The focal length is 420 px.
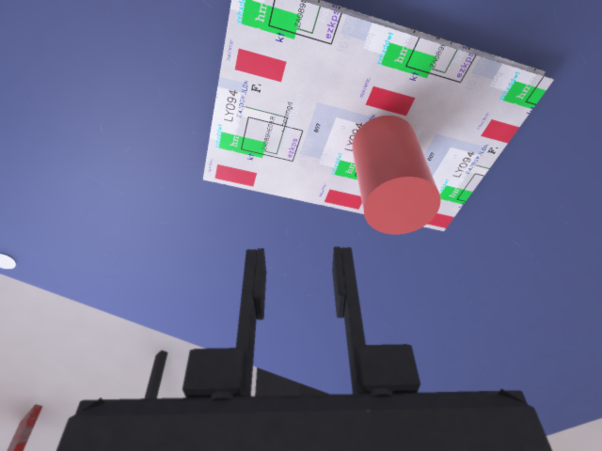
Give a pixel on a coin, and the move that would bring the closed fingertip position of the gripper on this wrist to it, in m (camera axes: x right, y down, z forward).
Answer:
[7, 261], offset (-0.287, 0.024, 0.266)

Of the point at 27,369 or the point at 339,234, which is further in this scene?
the point at 27,369

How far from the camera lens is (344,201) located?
34.5 centimetres

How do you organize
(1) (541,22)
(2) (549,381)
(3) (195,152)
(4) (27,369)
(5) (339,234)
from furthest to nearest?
1. (4) (27,369)
2. (2) (549,381)
3. (5) (339,234)
4. (3) (195,152)
5. (1) (541,22)

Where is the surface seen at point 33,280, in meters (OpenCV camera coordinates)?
(-0.276, 0.057, 0.431)

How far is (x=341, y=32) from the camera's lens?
0.25m

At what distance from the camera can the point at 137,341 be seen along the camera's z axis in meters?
1.66

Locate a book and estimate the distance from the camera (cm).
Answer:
(349, 81), 27.5 cm

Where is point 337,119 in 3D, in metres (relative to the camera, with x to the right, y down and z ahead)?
(0.025, -0.074, 0.294)

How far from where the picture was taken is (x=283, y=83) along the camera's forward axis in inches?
10.82

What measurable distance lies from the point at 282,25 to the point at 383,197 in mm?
120

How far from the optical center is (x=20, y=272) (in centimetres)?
42.2

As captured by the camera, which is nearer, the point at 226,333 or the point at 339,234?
the point at 339,234

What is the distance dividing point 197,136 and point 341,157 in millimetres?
111

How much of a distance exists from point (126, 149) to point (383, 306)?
31.0cm

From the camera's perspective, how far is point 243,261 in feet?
1.36

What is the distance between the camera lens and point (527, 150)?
330mm

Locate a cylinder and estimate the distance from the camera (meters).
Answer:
(393, 177), 0.242 meters

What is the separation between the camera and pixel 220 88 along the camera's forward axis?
0.909 ft

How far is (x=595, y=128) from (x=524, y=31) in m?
0.11
